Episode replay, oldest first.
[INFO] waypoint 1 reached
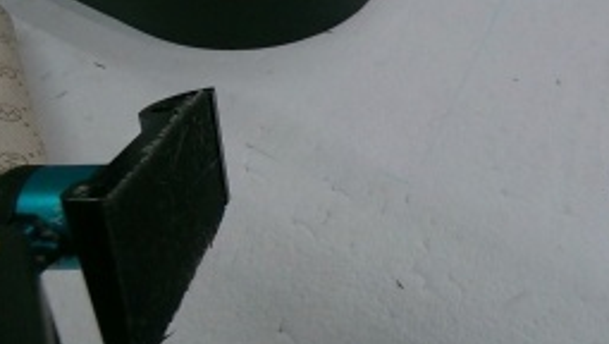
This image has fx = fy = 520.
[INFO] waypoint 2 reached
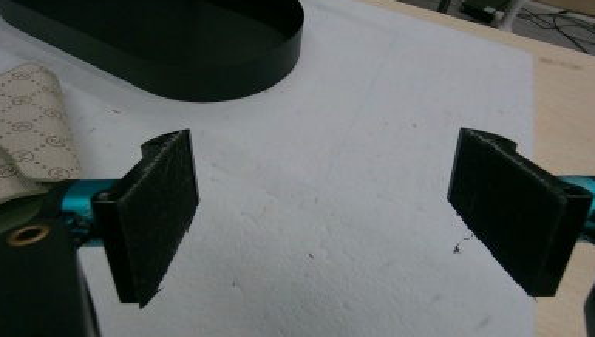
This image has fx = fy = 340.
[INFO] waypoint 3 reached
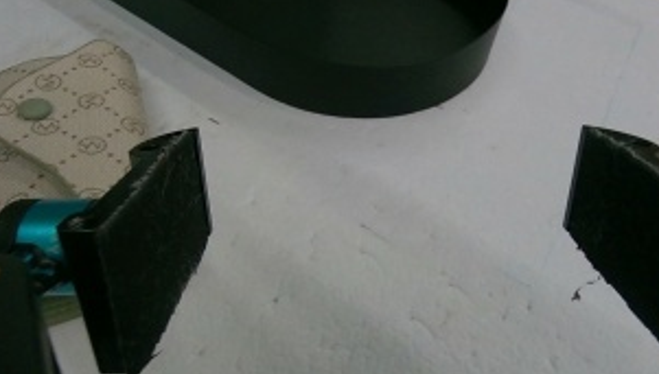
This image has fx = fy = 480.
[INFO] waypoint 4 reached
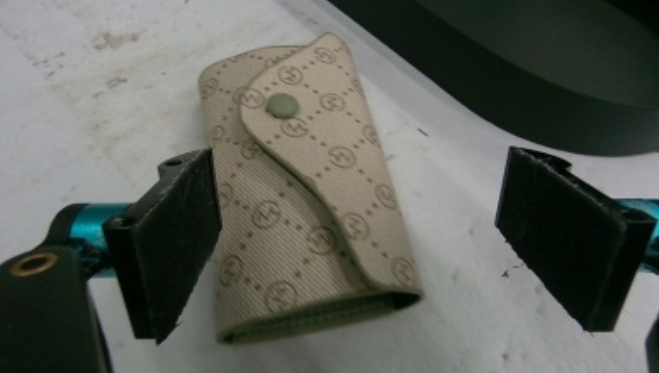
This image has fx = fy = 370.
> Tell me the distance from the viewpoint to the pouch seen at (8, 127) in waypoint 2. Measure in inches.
Estimated at 6.6 in.
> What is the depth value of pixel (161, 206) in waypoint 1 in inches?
Its depth is about 3.3 in.
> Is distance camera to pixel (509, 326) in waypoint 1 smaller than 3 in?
No.
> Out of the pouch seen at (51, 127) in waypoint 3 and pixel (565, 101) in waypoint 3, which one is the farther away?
pixel (565, 101) in waypoint 3
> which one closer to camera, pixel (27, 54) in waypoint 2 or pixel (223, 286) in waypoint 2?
Pixel (223, 286) in waypoint 2, it seems.
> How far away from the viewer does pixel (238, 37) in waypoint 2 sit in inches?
11.7 in, roughly.
